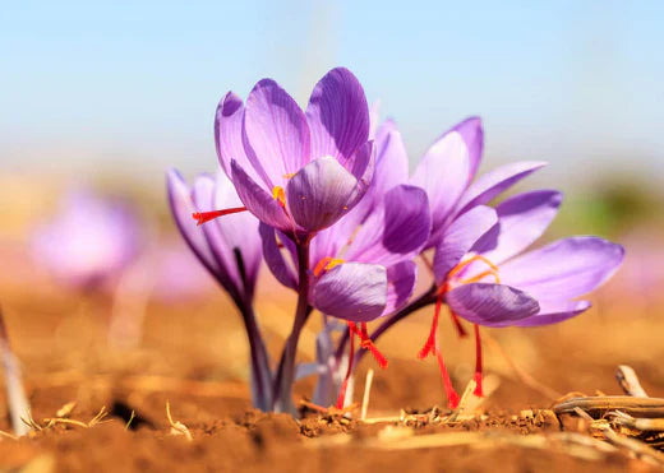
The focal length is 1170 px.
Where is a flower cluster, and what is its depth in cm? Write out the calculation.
Location: (370, 232)
Opposite edges: (171, 186), (600, 282)
Apparent size = sqrt((600 - 171)^2 + (282 - 186)^2) = 440 px
Physical size: about 11.6 cm
Depth = focal length * physical size / apparent size = 1170 * 11.6 / 440 = 30.8 cm
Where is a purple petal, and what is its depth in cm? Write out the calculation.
Location: (563, 268)
Opposite edges: (501, 279), (623, 255)
Apparent size = sqrt((623 - 501)^2 + (279 - 255)^2) = 124 px
Physical size: about 3.5 cm
Depth = focal length * physical size / apparent size = 1170 * 3.5 / 124 = 33.0 cm
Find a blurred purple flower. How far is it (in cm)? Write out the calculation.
Location: (227, 259)
Opposite edges: (199, 177), (271, 407)
Apparent size = sqrt((271 - 199)^2 + (407 - 177)^2) = 241 px
Physical size: about 7.0 cm
Depth = focal length * physical size / apparent size = 1170 * 7.0 / 241 = 34.0 cm
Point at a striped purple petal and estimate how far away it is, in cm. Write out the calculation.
Location: (337, 116)
Opposite edges: (337, 158), (340, 68)
Apparent size = sqrt((340 - 337)^2 + (158 - 68)^2) = 90 px
Physical size: about 2.3 cm
Depth = focal length * physical size / apparent size = 1170 * 2.3 / 90 = 29.9 cm
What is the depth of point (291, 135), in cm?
29.5
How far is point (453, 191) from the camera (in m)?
0.318
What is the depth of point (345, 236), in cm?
31.5
